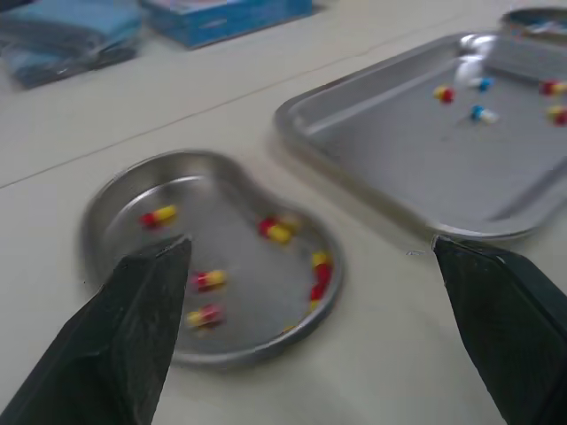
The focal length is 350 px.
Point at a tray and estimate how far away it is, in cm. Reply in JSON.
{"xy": [221, 207], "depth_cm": 21.3}
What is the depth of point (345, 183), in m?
0.219
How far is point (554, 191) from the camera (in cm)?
20.6
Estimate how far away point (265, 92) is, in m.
0.348
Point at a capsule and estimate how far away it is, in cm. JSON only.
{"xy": [154, 219], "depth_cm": 20.8}
